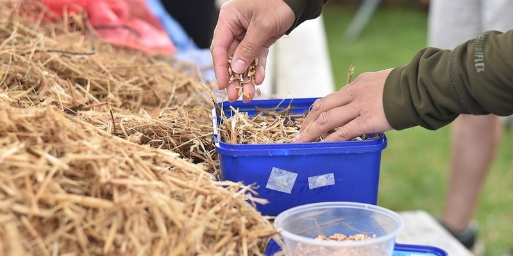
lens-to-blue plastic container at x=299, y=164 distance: 1.37m.
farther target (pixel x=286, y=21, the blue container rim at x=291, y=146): Pixel x=286, y=21.
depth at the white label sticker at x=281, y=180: 1.39m.
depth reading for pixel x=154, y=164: 1.31m.
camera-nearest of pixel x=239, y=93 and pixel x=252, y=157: Pixel x=252, y=157.
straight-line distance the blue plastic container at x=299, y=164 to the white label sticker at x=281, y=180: 0.04m.
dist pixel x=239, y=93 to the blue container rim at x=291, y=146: 0.29m.
